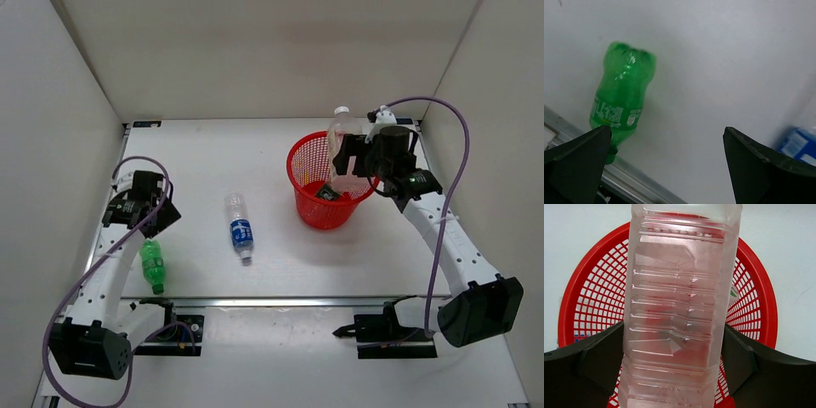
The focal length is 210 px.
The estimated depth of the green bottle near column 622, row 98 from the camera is nine inches.
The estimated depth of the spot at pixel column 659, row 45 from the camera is eleven inches.
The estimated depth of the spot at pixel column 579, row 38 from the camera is eleven inches.
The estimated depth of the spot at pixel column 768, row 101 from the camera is twelve inches.
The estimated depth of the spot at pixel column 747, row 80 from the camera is twelve inches.
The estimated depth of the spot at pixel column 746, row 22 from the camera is eleven inches.
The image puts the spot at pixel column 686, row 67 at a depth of eleven inches.
